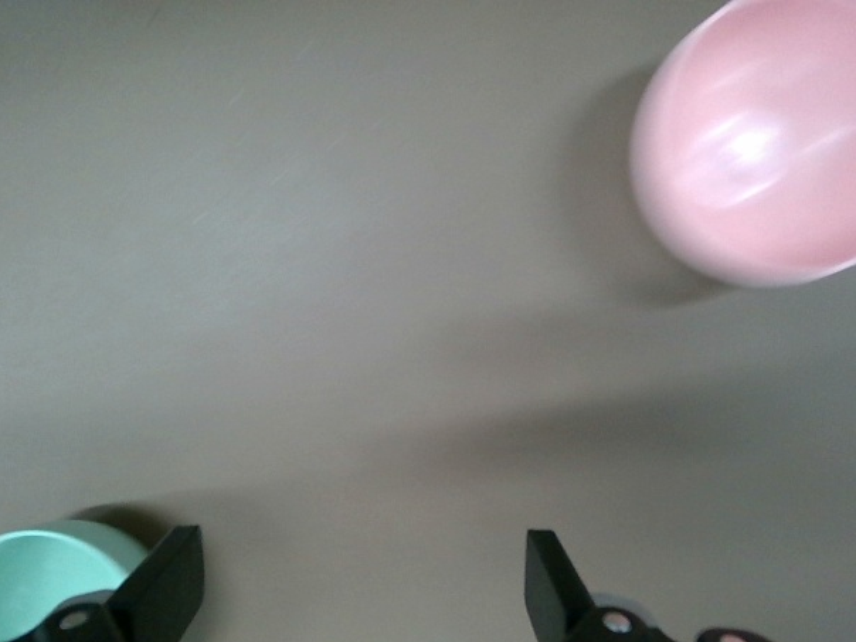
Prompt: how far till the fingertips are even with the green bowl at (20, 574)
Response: Around 18.9 cm

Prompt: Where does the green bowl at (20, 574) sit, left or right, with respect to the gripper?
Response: Left

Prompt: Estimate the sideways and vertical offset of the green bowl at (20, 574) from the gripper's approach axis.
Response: 24.5 cm to the left, then 11.8 cm down

